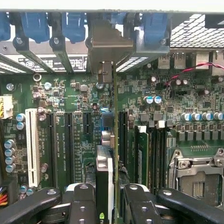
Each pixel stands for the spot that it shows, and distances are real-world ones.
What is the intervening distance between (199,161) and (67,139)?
0.160 metres

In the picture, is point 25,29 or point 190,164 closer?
point 25,29

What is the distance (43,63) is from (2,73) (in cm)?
7.2

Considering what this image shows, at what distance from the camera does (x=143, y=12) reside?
0.237 ft

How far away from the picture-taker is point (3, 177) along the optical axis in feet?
0.687

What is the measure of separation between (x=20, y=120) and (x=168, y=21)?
171mm

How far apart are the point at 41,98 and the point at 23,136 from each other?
47mm

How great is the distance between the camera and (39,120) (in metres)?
0.200

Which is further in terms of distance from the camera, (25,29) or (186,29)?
(186,29)

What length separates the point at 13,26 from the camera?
0.322 ft

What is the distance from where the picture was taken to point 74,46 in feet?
0.701

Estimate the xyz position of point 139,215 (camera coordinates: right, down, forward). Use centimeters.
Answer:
(1.1, 4.3, 8.1)

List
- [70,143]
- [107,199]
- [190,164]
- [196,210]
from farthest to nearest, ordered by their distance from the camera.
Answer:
[190,164], [70,143], [107,199], [196,210]

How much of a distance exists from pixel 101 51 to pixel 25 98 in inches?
5.34

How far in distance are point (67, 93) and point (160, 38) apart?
0.133m

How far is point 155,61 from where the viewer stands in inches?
8.47

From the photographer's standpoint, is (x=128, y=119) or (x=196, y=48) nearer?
(x=196, y=48)

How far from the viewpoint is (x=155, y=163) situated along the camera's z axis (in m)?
0.232

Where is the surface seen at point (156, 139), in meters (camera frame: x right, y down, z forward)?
(0.052, 0.032, 0.228)

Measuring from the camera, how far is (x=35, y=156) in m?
0.204

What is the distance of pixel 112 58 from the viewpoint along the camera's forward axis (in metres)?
0.120

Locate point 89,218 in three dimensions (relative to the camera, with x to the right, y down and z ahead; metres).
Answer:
(-0.009, 0.043, 0.076)

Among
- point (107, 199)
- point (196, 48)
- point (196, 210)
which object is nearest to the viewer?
point (196, 210)
